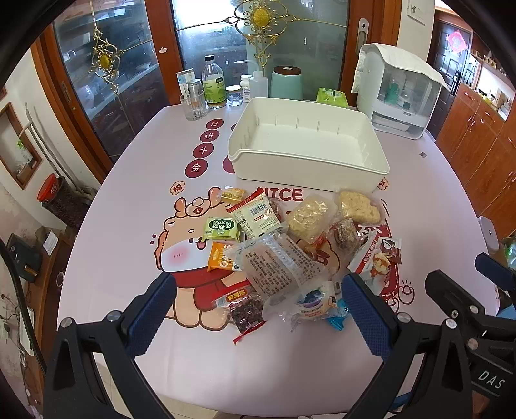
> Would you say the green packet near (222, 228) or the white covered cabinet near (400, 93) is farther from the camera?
white covered cabinet
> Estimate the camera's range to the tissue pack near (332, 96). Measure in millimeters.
505
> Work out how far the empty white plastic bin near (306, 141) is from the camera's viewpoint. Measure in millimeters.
478
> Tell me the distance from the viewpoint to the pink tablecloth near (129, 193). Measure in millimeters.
418
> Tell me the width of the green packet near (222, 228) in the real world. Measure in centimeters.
4.1
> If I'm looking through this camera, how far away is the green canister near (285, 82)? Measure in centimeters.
51.3
